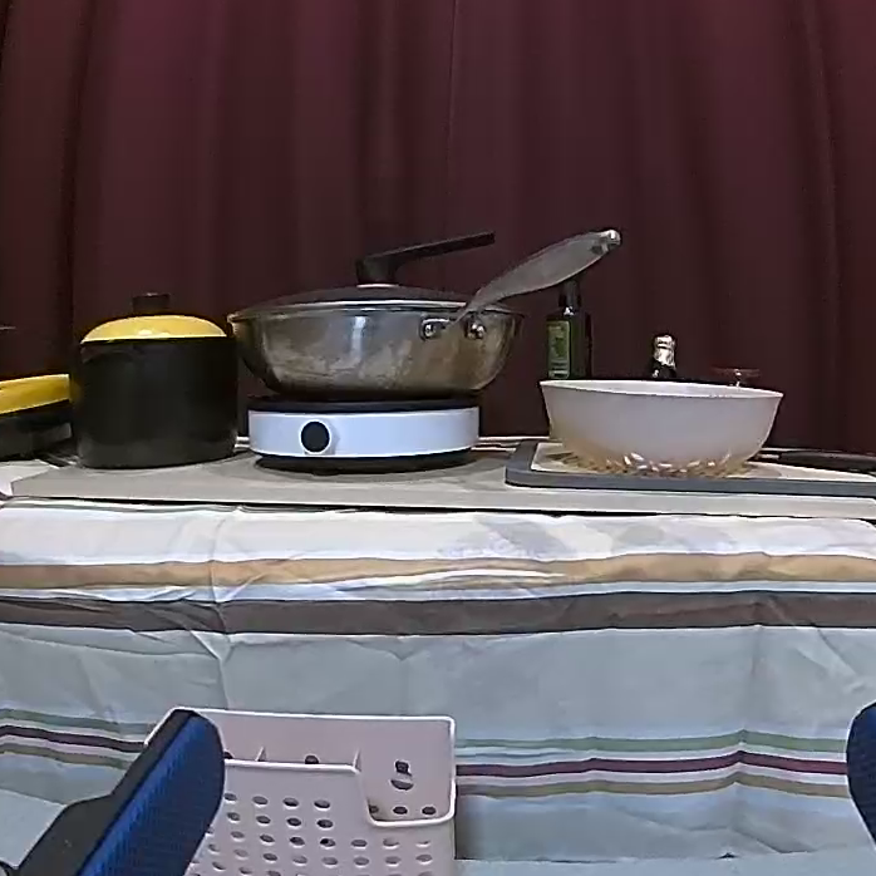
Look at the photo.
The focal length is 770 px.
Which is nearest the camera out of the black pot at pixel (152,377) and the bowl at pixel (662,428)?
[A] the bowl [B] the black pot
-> [A] the bowl
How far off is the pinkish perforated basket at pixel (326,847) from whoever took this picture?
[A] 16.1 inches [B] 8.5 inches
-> [A] 16.1 inches
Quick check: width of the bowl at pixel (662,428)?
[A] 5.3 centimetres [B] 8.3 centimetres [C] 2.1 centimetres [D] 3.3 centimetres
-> [B] 8.3 centimetres
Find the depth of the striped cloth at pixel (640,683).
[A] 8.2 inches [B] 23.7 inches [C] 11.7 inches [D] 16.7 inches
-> [B] 23.7 inches
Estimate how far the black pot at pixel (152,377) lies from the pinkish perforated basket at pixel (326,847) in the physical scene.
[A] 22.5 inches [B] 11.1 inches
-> [A] 22.5 inches
